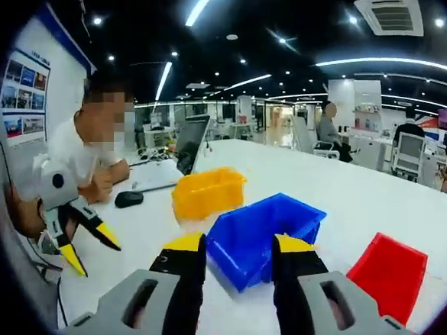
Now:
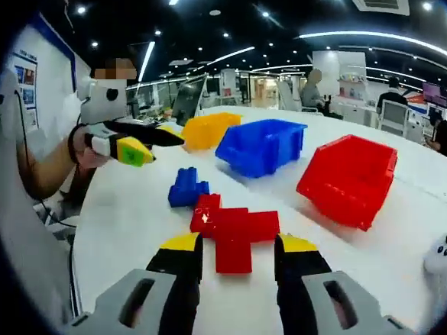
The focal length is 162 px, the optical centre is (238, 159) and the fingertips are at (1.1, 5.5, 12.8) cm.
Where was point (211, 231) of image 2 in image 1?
out of view
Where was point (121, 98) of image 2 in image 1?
[68, 184]
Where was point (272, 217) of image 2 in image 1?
out of view
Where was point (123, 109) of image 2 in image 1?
[73, 193]
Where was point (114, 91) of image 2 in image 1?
[60, 179]
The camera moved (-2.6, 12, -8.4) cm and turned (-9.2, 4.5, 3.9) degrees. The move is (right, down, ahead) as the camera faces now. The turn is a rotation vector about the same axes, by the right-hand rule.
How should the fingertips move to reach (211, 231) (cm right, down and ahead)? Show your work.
Same point in image 1: out of view, so can't triangulate
Estimated depth ≈ 15.9 cm
Right of the camera ≈ -2.9 cm
Down from the camera ≈ 7.7 cm
From the fingertips = (right, down, depth) - fingertips = (-2.9, 7.7, 15.9) - (1.1, 5.5, 12.8) = (-4.0, 2.2, 3.1) cm
Is that point where the fingertips would close? no
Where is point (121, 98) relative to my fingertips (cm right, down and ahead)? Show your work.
Same point in image 1: (68, 184)
Lens distortion: too large to triangulate
Estimated depth ≈ 18.7 cm
Right of the camera ≈ -18.1 cm
Down from the camera ≈ -9.6 cm
From the fingertips = (right, down, depth) - fingertips = (-18.1, -9.6, 18.7) - (1.1, 5.5, 12.8) = (-19.2, -15.1, 5.9) cm
Is that point where the fingertips would close? no
